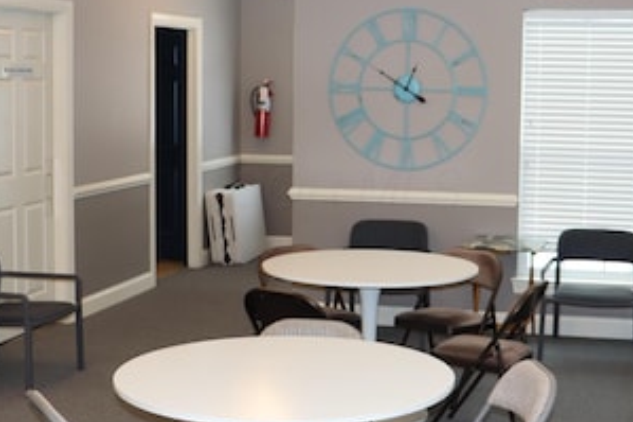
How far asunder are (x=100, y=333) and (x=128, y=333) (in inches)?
6.8

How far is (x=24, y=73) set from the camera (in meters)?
7.47

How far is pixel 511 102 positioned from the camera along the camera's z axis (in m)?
7.64

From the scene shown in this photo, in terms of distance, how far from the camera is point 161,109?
1040 centimetres

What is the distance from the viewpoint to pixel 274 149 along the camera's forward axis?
11.3 meters

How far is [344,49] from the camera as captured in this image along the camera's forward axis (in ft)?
25.6

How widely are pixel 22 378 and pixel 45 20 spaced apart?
2.45m

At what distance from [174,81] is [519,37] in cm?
375

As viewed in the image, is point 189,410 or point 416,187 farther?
point 416,187

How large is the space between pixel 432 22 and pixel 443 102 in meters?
0.52

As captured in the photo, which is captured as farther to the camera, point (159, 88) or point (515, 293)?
point (159, 88)

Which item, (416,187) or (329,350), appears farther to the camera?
(416,187)

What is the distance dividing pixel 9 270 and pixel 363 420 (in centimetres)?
456

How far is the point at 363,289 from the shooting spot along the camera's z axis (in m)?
5.46

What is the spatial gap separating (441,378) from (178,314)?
15.8ft

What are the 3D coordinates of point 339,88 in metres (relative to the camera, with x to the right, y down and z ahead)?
(0.15, -0.81, 7.85)

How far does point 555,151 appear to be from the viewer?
304 inches

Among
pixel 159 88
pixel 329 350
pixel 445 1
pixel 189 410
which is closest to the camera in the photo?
pixel 189 410

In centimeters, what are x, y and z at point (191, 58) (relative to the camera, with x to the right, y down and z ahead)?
(-105, -129, 1010)

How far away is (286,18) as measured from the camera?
11.1m

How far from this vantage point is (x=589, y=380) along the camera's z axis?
661cm

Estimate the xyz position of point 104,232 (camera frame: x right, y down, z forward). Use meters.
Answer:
(-1.49, 0.15, 8.45)

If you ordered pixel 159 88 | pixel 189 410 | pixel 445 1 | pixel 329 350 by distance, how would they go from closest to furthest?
1. pixel 189 410
2. pixel 329 350
3. pixel 445 1
4. pixel 159 88
